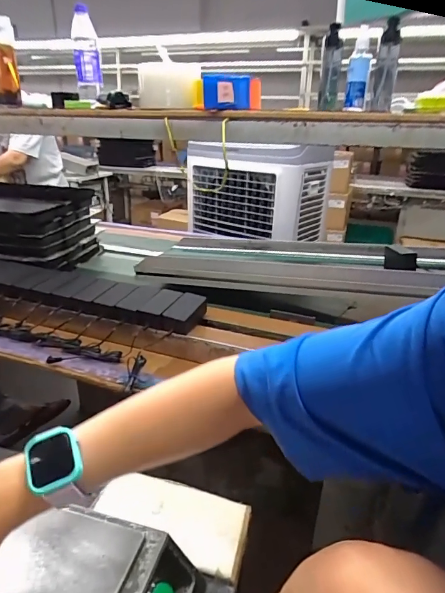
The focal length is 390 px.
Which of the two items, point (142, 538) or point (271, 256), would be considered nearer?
point (142, 538)

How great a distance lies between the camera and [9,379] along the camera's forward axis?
1312mm

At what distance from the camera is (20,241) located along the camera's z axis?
40.25 inches

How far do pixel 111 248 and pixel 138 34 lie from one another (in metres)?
1.45

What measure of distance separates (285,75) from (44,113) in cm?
171.9

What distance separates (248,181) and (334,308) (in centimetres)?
74.2

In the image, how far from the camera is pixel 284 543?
757mm

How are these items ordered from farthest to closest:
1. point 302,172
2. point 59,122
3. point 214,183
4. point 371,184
point 371,184, point 214,183, point 302,172, point 59,122

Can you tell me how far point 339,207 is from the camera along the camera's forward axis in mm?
2321

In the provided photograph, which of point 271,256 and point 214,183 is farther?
point 214,183

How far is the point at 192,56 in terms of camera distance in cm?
222.3

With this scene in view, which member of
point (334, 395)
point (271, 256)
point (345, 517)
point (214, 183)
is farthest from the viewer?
point (214, 183)

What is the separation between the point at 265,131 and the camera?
701 mm

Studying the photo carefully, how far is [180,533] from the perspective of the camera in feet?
1.61

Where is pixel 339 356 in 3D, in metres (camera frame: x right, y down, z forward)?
(0.098, 0.050, 0.330)

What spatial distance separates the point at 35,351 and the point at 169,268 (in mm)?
366

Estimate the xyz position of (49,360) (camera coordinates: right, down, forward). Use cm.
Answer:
(-30.6, 11.3, 69.6)

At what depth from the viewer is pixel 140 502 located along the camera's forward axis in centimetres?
52.0

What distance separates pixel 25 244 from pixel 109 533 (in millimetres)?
826

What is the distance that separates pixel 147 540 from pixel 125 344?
1.339 ft

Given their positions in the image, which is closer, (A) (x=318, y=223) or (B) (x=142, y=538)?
(B) (x=142, y=538)

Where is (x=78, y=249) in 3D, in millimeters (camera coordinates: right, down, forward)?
(-437, -141, 1194)

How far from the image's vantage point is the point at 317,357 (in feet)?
1.11
